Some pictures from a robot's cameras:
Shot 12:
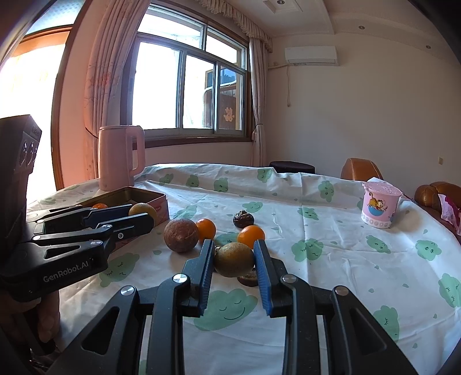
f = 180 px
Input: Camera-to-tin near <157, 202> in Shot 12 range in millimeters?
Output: The camera is 296 millimetres from the tin near <157, 202> in Shot 12.
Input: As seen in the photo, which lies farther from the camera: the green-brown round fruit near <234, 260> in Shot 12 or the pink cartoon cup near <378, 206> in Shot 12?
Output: The pink cartoon cup, it's more distant.
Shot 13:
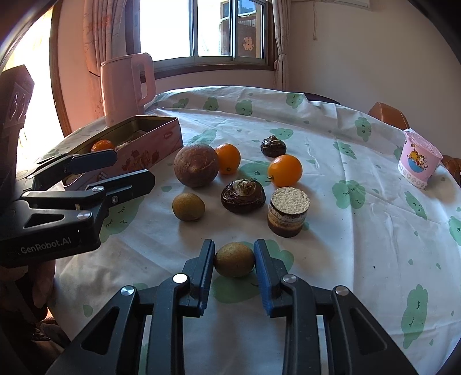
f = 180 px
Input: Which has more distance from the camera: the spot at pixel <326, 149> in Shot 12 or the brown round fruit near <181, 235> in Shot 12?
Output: The spot at pixel <326, 149> in Shot 12, it's more distant.
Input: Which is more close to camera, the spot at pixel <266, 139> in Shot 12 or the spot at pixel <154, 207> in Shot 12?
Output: The spot at pixel <154, 207> in Shot 12 is closest.
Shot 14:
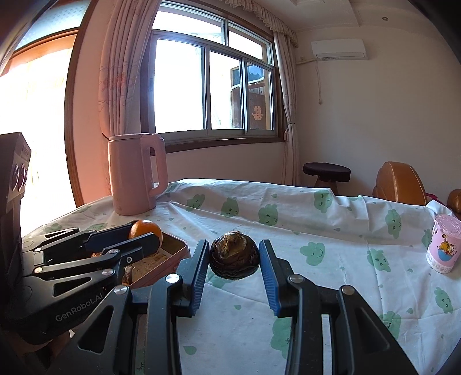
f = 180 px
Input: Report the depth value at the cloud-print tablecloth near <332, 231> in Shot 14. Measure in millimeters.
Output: Approximately 302 millimetres.
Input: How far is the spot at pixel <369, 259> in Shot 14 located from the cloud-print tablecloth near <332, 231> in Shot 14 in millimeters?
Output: Around 101 millimetres.
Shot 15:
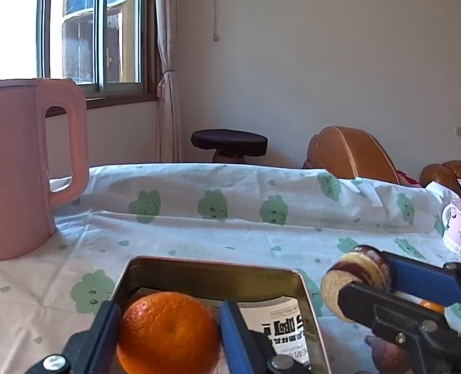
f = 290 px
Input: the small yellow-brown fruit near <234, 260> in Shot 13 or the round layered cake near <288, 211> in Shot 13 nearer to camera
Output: The small yellow-brown fruit is closest.
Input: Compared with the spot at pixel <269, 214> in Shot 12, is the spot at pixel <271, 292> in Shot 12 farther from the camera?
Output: no
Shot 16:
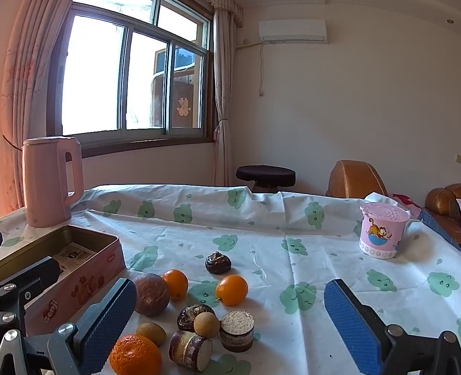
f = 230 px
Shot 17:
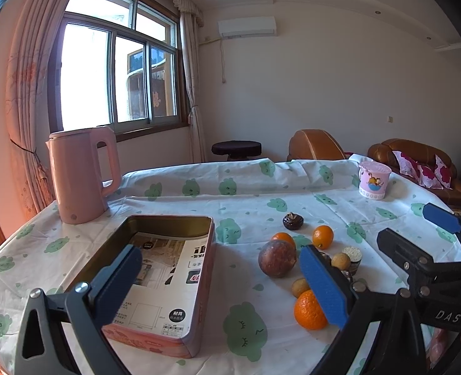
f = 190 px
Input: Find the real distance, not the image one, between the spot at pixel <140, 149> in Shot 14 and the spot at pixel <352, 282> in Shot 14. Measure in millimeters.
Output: My estimate is 515 millimetres.
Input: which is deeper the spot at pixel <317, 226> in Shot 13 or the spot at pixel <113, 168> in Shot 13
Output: That's the spot at pixel <113, 168> in Shot 13.
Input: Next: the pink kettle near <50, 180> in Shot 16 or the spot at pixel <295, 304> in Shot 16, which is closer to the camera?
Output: The spot at pixel <295, 304> in Shot 16 is closer.
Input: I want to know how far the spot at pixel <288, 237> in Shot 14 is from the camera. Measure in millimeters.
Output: The camera is 312 millimetres from the spot at pixel <288, 237> in Shot 14.
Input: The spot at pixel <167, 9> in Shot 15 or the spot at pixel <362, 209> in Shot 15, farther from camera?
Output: It would be the spot at pixel <167, 9> in Shot 15.
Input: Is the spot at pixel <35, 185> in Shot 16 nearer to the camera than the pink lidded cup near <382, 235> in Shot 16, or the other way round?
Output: The pink lidded cup near <382, 235> in Shot 16, it seems.
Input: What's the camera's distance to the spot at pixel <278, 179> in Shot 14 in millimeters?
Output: I'd estimate 2315 millimetres.
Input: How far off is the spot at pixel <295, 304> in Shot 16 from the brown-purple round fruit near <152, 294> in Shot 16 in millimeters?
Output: About 164 millimetres, straight-line.
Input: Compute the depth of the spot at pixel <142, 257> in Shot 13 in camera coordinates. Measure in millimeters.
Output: It's roughly 128 millimetres from the lens.
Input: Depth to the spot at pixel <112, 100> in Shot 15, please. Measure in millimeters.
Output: The depth is 1655 millimetres.
